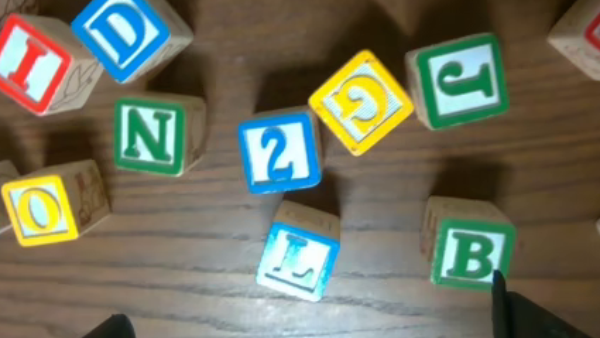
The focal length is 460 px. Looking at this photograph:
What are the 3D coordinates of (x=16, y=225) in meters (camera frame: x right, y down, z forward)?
(-0.126, 0.025, 0.202)

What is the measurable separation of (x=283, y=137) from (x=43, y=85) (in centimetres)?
10.0

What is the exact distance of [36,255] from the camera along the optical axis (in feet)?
0.786

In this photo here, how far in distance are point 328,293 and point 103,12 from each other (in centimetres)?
16.1

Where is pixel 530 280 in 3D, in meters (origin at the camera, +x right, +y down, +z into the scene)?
(0.111, 0.054, 0.218)

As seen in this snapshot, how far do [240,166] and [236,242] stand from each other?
0.039 meters

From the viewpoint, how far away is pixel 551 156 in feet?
0.667

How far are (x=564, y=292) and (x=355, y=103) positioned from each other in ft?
0.466

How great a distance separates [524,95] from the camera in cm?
19.8

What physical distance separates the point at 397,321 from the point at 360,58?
13.4cm

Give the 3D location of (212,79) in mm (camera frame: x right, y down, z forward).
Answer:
(-40, -40, 209)

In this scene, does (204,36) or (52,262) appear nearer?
(204,36)

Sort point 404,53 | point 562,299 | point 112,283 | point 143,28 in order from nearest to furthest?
point 143,28 → point 404,53 → point 562,299 → point 112,283

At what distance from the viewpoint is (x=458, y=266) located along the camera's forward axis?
0.188 m

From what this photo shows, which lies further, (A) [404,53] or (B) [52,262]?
(B) [52,262]

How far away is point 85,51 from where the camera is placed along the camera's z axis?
19.5 centimetres

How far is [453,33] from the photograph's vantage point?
0.195 m

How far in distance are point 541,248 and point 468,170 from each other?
0.172 feet

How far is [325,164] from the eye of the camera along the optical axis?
0.214 m

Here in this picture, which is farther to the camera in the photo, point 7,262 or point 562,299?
point 7,262

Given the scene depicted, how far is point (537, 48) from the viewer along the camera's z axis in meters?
0.193

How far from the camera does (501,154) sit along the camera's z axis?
0.205 metres

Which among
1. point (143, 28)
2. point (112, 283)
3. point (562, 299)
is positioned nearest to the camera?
point (143, 28)
